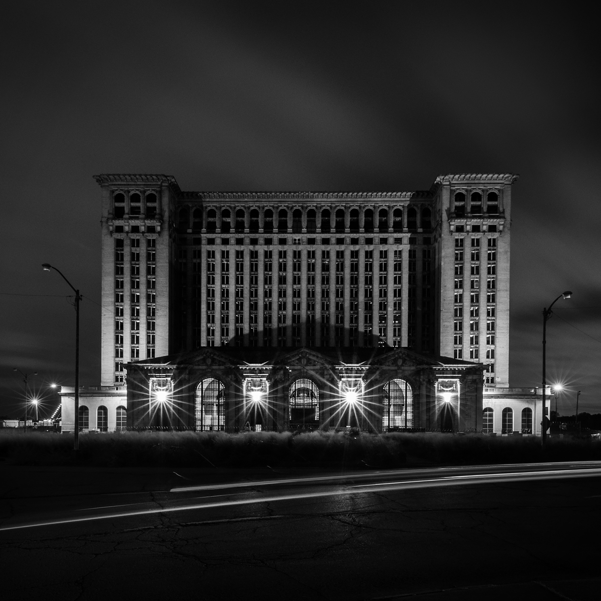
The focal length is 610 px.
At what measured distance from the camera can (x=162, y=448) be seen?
31609mm

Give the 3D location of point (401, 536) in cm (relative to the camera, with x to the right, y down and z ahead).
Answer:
(204, 477, 1234)

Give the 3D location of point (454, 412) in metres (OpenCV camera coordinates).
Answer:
(17.94, 13.06, 71.12)

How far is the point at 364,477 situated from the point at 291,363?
47.2 metres

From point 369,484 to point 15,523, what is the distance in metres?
11.2

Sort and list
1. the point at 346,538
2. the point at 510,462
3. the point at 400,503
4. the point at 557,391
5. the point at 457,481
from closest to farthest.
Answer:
1. the point at 346,538
2. the point at 400,503
3. the point at 457,481
4. the point at 510,462
5. the point at 557,391

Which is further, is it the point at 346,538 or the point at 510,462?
the point at 510,462

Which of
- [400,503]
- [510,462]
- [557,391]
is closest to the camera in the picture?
[400,503]

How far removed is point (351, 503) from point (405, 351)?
5523cm

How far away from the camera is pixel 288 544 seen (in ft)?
38.2

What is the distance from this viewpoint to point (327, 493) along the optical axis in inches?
731

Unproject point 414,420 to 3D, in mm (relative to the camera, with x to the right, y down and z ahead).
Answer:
(13064, 13758, 70125)

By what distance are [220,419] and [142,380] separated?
10.6 m

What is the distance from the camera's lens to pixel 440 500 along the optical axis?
55.8 feet

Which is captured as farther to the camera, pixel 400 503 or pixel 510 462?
pixel 510 462

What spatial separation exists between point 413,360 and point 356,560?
6151cm

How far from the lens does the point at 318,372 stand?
70562mm

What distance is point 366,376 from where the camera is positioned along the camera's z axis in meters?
70.8

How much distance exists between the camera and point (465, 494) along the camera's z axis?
721 inches

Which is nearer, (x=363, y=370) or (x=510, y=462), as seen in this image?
(x=510, y=462)

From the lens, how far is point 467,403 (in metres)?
71.8

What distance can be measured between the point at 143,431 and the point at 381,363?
27.8 m

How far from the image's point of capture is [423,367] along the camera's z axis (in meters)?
70.8
